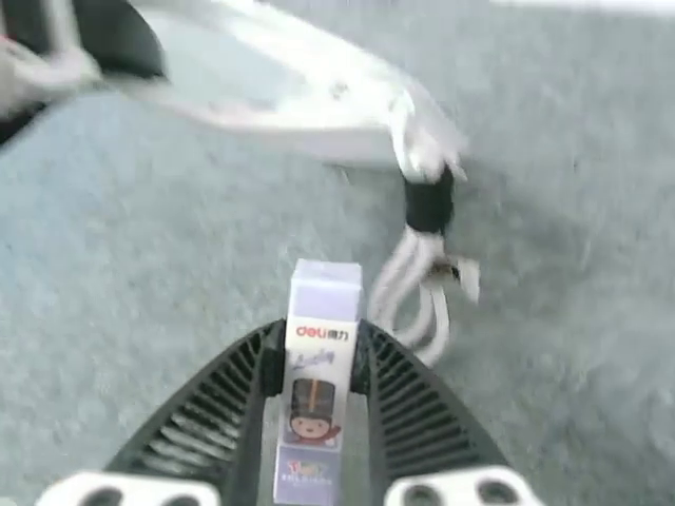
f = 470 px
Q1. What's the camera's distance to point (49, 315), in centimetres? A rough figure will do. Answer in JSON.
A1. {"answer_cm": 36}

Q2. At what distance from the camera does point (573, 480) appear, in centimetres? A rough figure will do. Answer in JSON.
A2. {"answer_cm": 20}

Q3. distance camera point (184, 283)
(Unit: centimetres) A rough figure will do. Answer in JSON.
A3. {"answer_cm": 34}

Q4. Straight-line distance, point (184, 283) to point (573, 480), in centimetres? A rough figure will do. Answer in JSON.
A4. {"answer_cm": 26}

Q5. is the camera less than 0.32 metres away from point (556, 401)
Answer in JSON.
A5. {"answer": true}

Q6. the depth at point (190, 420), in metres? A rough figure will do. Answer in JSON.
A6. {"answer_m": 0.09}

